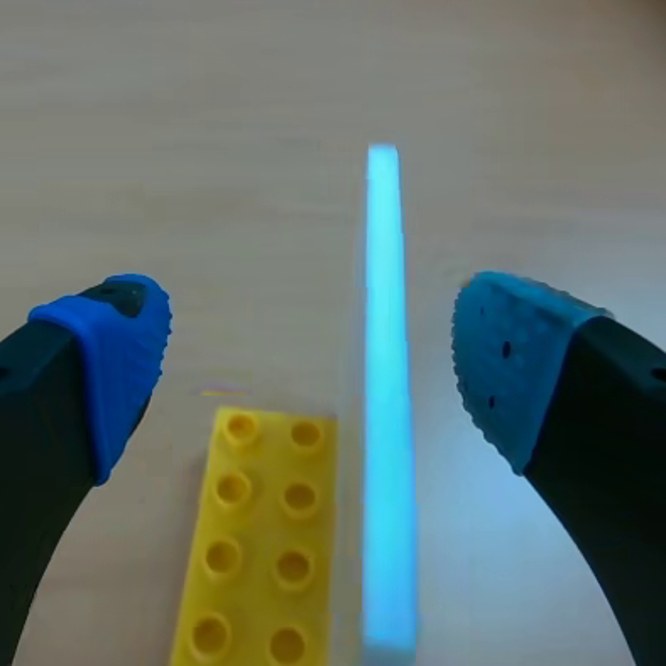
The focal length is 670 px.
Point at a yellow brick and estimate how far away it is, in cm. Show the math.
Pixel: (256, 597)
Opposite edges: (194, 536), (331, 545)
Size in pixels = √((331 − 194)² + (545 − 536)²) = 137 px
Real size ≈ 3.1 cm
Depth = focal length × real size / size in pixels = 670 × 3.1 / 137 = 15.2 cm
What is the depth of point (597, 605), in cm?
16.2
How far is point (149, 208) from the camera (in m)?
0.248
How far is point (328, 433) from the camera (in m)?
0.169
